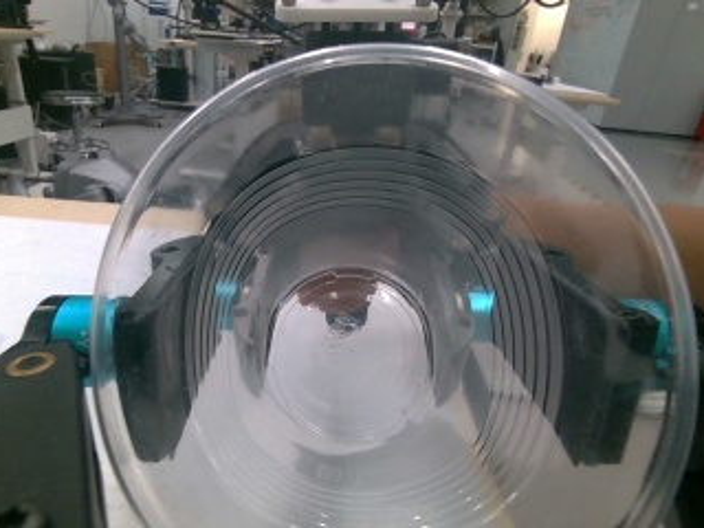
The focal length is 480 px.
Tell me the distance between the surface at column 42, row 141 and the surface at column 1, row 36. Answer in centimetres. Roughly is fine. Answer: about 90 cm
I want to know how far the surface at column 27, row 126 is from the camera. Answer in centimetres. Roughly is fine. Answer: about 234 cm
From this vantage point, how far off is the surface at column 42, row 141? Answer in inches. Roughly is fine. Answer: about 108 in
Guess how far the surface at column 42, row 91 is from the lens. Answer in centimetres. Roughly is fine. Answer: about 294 cm
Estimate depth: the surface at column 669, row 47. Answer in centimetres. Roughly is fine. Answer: about 449 cm
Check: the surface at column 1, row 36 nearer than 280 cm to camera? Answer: yep
